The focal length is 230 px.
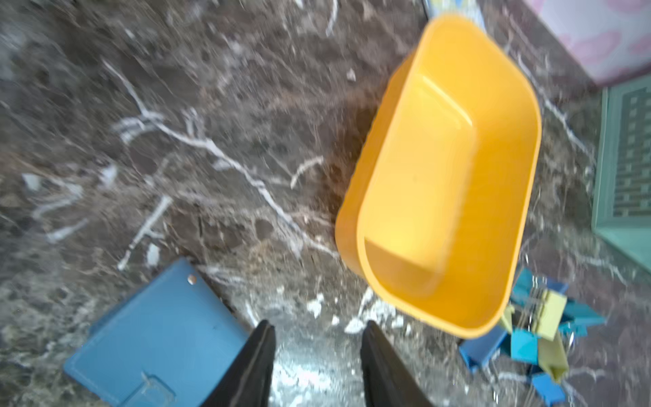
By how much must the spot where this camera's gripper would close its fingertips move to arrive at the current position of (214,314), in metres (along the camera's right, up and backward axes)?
(-0.075, -0.024, -0.065)

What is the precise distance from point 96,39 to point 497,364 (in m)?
0.494

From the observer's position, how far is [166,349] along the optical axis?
14.6 cm

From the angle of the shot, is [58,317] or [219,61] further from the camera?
[219,61]

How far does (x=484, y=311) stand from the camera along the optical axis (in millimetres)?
197

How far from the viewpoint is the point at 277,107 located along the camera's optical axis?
20.6 centimetres

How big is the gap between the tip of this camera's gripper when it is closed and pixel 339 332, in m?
0.131

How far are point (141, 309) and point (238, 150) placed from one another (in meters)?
0.123

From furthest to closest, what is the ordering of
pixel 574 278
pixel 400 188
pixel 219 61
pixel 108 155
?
1. pixel 574 278
2. pixel 400 188
3. pixel 219 61
4. pixel 108 155

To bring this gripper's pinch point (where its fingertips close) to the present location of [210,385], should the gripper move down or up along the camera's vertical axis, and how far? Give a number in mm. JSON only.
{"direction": "down", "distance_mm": 66}

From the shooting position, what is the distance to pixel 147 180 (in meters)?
0.167

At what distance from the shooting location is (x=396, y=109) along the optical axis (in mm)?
173

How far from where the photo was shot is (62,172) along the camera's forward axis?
5.95 inches

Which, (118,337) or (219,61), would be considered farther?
(219,61)

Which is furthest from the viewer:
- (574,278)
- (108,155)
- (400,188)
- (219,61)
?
(574,278)

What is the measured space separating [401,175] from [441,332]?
168 millimetres

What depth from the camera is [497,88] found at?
24.2 centimetres

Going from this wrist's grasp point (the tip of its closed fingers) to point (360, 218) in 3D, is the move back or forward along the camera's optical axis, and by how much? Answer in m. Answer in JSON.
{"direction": "forward", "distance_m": 0.061}

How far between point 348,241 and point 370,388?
98 mm

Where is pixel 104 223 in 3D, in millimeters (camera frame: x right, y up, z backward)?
(-149, -14, -157)

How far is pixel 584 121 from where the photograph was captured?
1.294 feet

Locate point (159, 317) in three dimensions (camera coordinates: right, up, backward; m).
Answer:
(-0.103, -0.070, -0.147)

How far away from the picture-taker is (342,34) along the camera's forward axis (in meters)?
0.237

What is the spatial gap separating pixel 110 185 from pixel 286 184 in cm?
12.5

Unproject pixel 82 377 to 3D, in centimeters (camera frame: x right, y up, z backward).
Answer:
(-13.7, -9.5, -13.1)

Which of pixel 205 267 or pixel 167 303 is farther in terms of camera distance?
pixel 205 267

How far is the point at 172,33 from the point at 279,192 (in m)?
0.144
